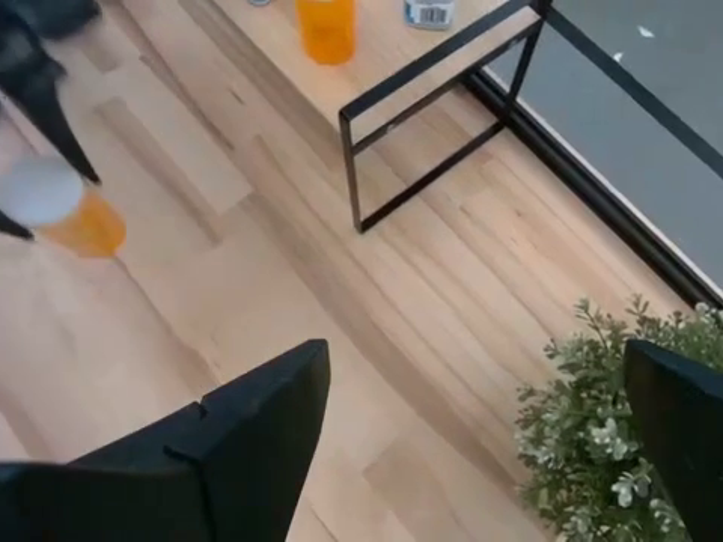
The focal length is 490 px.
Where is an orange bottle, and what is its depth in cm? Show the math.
Location: (327, 27)
Edges: (302, 32), (354, 32)
Apparent span = 354 - 302 = 52 px
Actual span: about 3.7 cm
Distance from the camera = focal length * actual span / apparent span = 490 * 3.7 / 52 = 34.9 cm
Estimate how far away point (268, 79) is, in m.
0.525
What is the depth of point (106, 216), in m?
0.327
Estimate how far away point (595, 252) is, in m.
0.499
